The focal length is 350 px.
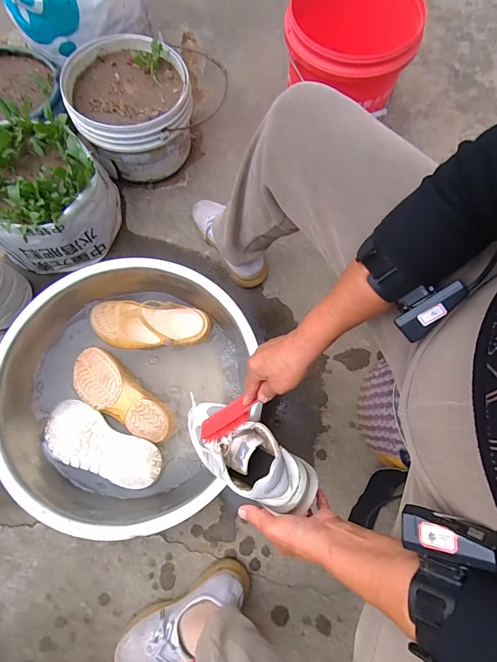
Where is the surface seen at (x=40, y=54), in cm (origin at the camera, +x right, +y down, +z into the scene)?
(-48.4, -64.6, 81.2)

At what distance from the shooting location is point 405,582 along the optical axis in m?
0.30

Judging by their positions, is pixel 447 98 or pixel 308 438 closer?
pixel 308 438

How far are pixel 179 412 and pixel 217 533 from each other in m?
0.24

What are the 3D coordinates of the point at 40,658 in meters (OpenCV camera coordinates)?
(-0.368, 0.580, 0.616)

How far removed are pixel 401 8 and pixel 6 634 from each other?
141.2 cm

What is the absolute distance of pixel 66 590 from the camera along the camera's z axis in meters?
0.64

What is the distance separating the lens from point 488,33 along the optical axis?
1060 mm

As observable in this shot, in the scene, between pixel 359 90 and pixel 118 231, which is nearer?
pixel 359 90

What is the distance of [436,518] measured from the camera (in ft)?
0.99

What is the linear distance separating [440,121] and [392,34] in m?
0.30

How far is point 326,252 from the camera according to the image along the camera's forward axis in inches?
16.79

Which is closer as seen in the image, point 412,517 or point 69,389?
point 412,517

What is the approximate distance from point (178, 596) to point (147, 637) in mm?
79

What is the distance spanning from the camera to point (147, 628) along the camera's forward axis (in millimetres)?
572

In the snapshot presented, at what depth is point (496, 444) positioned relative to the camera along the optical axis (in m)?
0.26

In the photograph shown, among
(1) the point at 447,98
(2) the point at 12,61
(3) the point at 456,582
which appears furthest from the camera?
(1) the point at 447,98

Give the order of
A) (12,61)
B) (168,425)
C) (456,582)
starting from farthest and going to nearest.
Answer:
(12,61) → (168,425) → (456,582)

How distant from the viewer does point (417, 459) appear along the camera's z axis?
34.9 centimetres

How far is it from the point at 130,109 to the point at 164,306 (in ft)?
1.44

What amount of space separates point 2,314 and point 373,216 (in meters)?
0.73

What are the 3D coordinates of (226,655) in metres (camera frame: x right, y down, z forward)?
(-0.030, 0.430, 0.462)

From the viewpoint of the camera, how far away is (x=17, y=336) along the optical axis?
63.2cm
